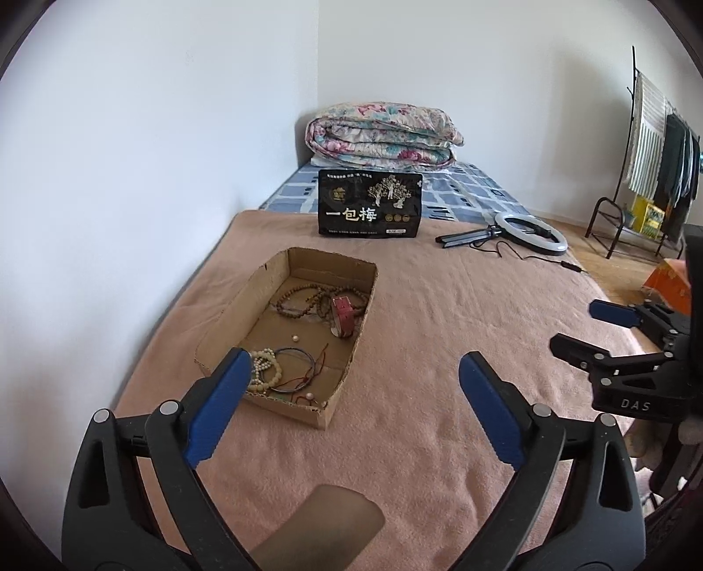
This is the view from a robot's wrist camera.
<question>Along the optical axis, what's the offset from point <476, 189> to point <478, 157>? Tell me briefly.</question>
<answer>About 49.7 centimetres further away.</answer>
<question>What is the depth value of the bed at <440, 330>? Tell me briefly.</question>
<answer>Maybe 39.6 centimetres.</answer>
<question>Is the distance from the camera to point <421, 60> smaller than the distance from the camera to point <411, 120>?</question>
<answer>No</answer>
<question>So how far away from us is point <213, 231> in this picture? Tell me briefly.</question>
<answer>Close to 57.1 centimetres.</answer>
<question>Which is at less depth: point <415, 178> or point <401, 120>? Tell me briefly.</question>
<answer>The closer one is point <415, 178>.</answer>
